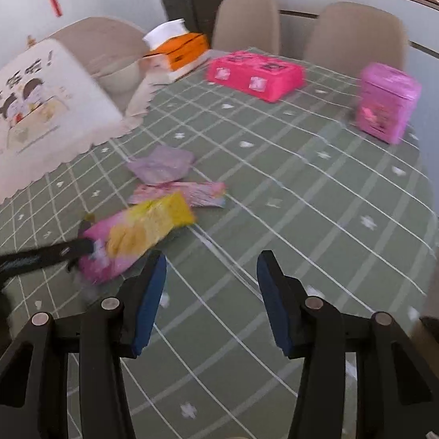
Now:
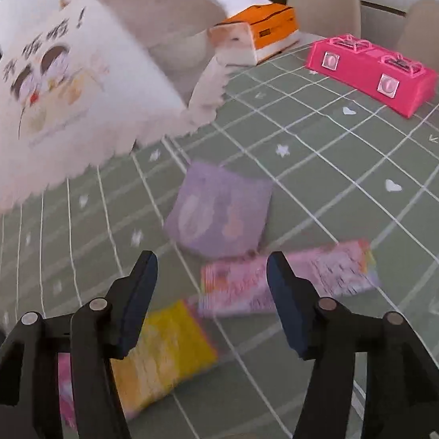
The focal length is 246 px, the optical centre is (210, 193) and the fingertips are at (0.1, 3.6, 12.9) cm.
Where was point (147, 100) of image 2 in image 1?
[98, 116]
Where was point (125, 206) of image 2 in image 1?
[89, 179]
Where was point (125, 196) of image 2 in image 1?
[88, 174]
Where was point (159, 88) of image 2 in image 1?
[105, 107]
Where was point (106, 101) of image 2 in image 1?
[71, 118]
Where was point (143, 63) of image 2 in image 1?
[95, 90]
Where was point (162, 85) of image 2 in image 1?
[108, 104]
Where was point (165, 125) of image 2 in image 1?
[110, 131]
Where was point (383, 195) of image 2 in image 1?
[237, 149]
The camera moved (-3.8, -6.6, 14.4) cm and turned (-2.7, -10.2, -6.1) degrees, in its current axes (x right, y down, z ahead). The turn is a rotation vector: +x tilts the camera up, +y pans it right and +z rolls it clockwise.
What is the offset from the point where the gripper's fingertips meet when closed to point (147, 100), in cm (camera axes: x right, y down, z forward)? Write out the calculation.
Same point in image 1: (98, 116)
Lens distortion: too large to triangulate
Depth ≈ 27.9 cm
Right of the camera ≈ -7.8 cm
Down from the camera ≈ -11.3 cm
From the fingertips = (right, down, depth) − fingertips = (-7.8, -11.3, 27.9) − (0.1, 3.6, 12.9) = (-7.9, -14.9, 15.0) cm
Between the fingers? no
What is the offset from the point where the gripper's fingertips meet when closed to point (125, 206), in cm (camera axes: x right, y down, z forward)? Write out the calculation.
Same point in image 1: (89, 179)
Lens distortion: too large to triangulate
Depth ≈ 22.7 cm
Right of the camera ≈ -8.2 cm
Down from the camera ≈ 1.2 cm
From the fingertips = (right, down, depth) − fingertips = (-8.2, 1.2, 22.7) − (0.1, 3.6, 12.9) = (-8.3, -2.4, 9.8) cm
Between the fingers? no
